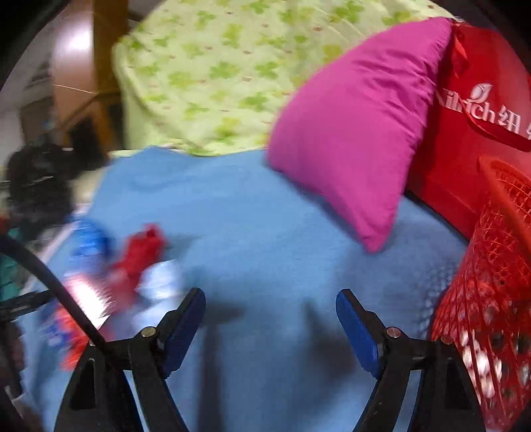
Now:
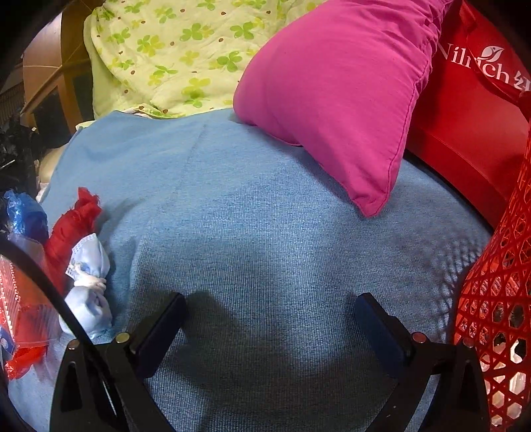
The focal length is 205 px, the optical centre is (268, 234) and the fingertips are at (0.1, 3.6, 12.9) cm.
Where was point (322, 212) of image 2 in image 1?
[335, 249]
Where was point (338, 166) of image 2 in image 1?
[349, 214]
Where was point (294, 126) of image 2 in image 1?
[315, 178]
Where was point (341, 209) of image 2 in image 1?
[350, 247]
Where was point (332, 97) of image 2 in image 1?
[343, 157]
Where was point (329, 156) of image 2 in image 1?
[343, 205]
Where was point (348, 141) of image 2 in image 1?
[356, 196]
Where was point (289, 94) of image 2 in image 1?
[313, 154]
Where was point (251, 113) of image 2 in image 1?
[282, 163]
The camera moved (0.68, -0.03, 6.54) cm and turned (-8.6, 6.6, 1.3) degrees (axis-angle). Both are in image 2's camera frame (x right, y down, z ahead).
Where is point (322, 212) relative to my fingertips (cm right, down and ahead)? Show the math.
In image 1: (335, 249)
Lens distortion: too large to triangulate
Depth by eye: about 15.9 cm
Right of the camera = (x - centre x) * depth / focal length = (322 - 268) * 15.9 / 205 = 4.2 cm
Down from the camera = (y - centre y) * depth / focal length = (212 - 234) * 15.9 / 205 = -1.7 cm
Offset = (right, down, depth) - fingertips = (4.2, -1.7, 15.9) - (0.1, 3.6, 12.9) = (4.1, -5.3, 3.0) cm
Between the fingers? no
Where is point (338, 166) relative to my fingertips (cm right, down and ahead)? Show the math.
In image 1: (349, 214)
Lens distortion: too large to triangulate
Depth by eye: about 15.8 cm
Right of the camera: about 5.9 cm
Down from the camera: about -5.7 cm
Offset = (right, down, depth) - fingertips = (5.9, -5.7, 15.8) - (0.1, 3.6, 12.9) = (5.8, -9.3, 2.9) cm
Between the fingers? no
